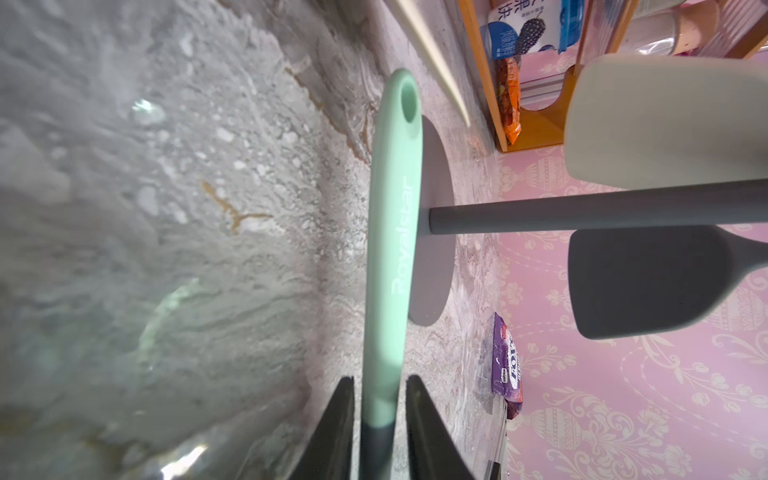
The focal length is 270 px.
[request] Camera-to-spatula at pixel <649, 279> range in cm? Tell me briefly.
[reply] Close to 18.0 centimetres.
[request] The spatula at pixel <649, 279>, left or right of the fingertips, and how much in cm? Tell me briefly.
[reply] About 18.0 centimetres to the right.
